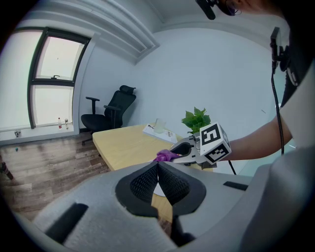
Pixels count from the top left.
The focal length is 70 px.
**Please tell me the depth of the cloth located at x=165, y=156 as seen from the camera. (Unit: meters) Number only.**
0.236

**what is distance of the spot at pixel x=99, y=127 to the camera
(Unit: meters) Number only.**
0.821

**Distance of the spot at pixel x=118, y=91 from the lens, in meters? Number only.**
1.335

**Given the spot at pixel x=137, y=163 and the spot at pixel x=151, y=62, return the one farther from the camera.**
spot at pixel x=151, y=62

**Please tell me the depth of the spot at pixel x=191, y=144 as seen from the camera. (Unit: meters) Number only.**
0.234

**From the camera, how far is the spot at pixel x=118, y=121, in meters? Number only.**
1.175

